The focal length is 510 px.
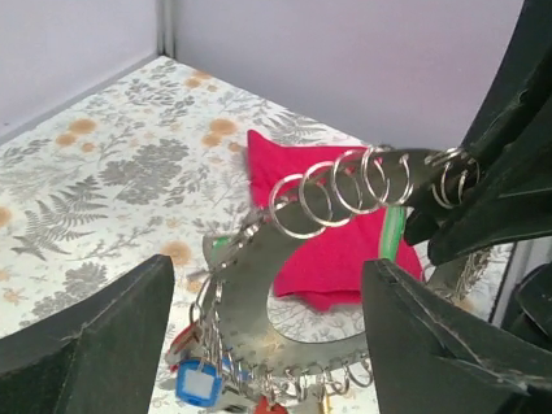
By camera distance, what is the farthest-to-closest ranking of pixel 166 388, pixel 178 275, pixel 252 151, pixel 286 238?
pixel 252 151
pixel 178 275
pixel 166 388
pixel 286 238

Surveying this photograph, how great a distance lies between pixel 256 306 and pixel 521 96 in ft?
0.448

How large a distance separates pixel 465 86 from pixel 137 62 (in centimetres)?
59.4

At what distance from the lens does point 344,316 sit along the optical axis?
596 millimetres

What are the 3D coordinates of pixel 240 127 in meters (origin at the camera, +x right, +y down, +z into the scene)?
(-0.058, -0.132, 0.841)

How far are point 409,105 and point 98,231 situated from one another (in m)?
0.521

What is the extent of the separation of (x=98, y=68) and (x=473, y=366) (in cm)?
92.8

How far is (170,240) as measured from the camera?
0.646 metres

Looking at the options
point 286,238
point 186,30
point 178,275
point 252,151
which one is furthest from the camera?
point 186,30

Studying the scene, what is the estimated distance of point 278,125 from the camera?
2.809 ft

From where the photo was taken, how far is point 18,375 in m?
0.064

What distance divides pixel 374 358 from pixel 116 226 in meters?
0.565

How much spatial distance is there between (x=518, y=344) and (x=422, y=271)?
0.573m

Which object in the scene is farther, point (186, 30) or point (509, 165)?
point (186, 30)

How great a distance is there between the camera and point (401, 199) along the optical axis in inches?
7.43

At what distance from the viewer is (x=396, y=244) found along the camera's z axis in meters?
0.207

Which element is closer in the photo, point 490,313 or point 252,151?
point 490,313

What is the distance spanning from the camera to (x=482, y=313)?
62.1cm

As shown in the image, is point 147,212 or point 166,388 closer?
point 166,388

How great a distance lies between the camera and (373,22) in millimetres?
781

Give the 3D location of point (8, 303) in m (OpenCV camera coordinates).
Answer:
(-0.296, 0.106, 0.556)

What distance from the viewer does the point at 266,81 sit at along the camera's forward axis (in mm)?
949

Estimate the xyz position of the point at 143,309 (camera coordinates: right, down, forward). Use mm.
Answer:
(-31, 24, 119)
